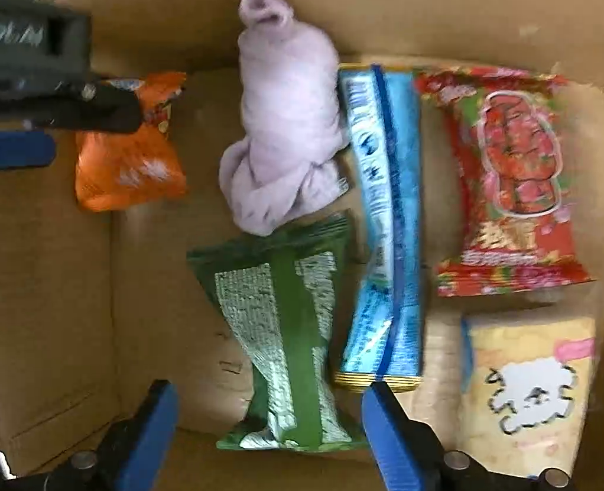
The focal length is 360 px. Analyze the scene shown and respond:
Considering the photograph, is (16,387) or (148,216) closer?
(16,387)

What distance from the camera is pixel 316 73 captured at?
14.3 cm

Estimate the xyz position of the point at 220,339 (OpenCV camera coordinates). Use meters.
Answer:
(-0.047, 0.055, 0.203)

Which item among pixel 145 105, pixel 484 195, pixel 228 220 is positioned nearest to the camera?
pixel 484 195

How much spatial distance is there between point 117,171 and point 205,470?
169 mm

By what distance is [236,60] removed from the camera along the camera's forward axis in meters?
0.190

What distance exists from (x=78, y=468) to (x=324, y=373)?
10.9 cm

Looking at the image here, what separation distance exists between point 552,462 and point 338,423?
0.109m

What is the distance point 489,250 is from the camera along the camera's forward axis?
0.457 ft

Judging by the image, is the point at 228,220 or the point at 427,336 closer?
the point at 427,336

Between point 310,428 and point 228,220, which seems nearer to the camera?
point 310,428

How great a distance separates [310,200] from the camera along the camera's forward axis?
0.556 ft

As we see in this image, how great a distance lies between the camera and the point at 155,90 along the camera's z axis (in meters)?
0.167

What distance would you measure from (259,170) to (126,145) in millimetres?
68

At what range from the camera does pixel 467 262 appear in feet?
0.482

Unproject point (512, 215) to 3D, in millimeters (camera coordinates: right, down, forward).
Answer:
(91, -16, 138)

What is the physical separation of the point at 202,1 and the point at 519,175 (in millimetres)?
157

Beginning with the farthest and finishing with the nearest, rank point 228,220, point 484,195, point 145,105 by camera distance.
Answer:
point 228,220, point 145,105, point 484,195

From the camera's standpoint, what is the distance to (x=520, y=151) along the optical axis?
5.47 inches

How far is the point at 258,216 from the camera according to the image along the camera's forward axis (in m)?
0.164

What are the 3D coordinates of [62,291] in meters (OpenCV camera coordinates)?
(-0.139, 0.023, 0.179)

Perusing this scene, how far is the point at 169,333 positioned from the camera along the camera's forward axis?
210 millimetres

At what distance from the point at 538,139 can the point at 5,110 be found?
0.638 feet
